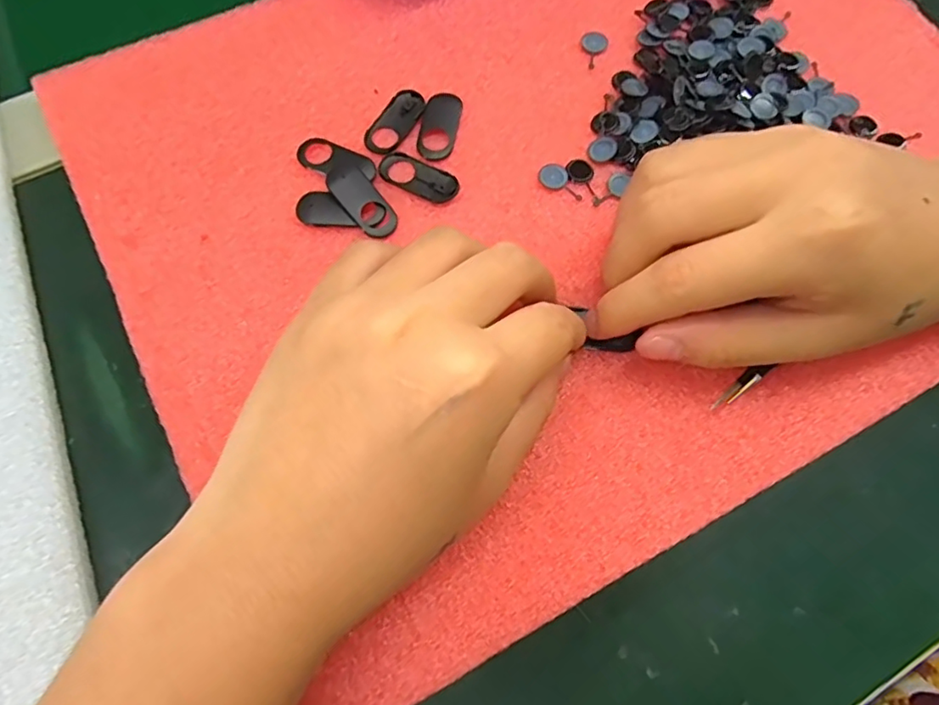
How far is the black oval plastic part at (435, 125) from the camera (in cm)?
22.2
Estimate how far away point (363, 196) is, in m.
0.204
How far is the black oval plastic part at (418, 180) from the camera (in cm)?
21.4
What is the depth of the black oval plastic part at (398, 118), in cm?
22.2
